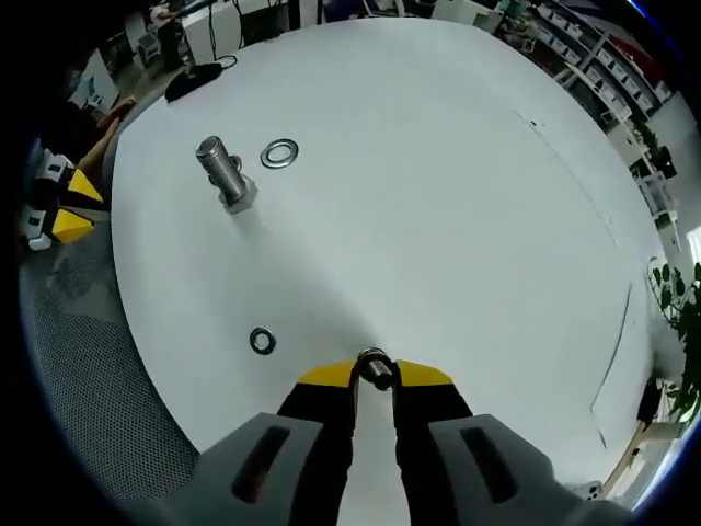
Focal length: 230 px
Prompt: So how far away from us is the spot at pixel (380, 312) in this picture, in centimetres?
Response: 15.7cm

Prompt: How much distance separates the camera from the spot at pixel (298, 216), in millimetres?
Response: 171mm

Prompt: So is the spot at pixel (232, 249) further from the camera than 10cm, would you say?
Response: yes

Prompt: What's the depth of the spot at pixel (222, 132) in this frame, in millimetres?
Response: 192mm

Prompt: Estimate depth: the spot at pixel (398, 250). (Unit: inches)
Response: 6.7in

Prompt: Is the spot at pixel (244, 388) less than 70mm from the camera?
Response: no

